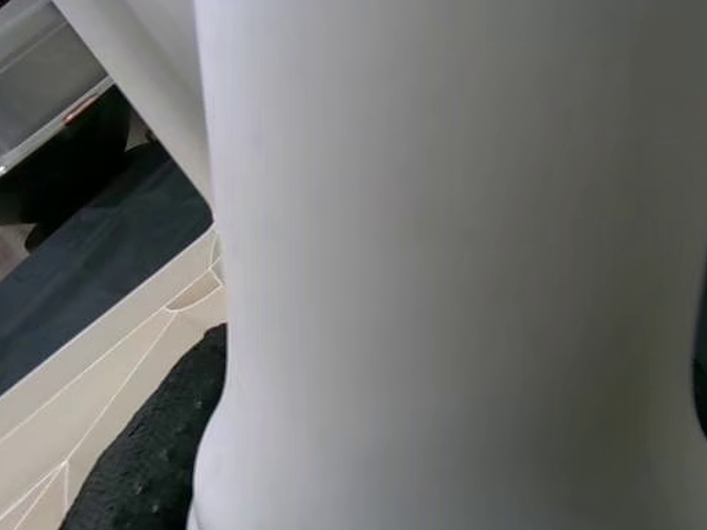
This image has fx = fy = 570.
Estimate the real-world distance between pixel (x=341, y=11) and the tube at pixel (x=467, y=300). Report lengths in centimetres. 2.6 centimeters
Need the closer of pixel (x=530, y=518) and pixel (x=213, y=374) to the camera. pixel (x=530, y=518)
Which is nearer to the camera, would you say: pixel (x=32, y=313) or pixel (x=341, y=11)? pixel (x=341, y=11)
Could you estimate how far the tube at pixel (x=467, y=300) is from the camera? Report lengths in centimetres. 4.9 centimeters
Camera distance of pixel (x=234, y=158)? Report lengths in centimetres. 5.9 centimeters
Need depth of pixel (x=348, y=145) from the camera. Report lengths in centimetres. 4.8 centimeters
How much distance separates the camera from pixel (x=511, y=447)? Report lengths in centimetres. 5.1 centimeters
